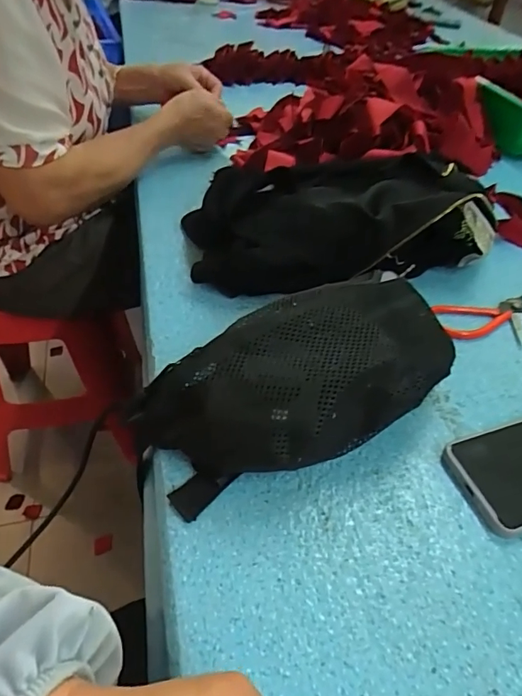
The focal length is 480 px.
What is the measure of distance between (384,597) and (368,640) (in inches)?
1.10

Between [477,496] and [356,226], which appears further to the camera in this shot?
[356,226]

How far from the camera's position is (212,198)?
0.533m

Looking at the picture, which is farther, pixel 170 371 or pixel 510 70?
pixel 510 70

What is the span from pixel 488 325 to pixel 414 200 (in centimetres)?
15.0

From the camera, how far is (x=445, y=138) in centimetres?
58.3

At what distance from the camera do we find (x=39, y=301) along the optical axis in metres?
0.831

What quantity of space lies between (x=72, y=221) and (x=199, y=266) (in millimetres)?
325

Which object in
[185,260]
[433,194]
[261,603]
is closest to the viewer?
[261,603]

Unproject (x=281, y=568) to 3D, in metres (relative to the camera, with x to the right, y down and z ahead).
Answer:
(0.013, 0.145, 0.314)

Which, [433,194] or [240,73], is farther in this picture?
[240,73]

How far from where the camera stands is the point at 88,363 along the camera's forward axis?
94.6 cm

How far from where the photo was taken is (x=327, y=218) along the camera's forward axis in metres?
0.495

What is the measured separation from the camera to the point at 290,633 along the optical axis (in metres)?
0.288

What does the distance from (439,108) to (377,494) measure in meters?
0.674

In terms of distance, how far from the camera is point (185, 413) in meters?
0.340

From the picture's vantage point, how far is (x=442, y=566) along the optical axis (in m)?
0.320

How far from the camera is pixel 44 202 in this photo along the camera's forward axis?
571 mm

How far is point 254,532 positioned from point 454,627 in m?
0.137

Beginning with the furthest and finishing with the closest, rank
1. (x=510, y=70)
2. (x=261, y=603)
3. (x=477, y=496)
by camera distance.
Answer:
(x=510, y=70)
(x=477, y=496)
(x=261, y=603)

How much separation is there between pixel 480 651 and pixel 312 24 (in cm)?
144.4

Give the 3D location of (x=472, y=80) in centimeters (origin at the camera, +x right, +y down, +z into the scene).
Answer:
(33.1, -41.7, 74.4)

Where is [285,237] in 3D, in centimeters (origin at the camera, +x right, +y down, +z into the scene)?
(2.6, -11.4, 49.2)
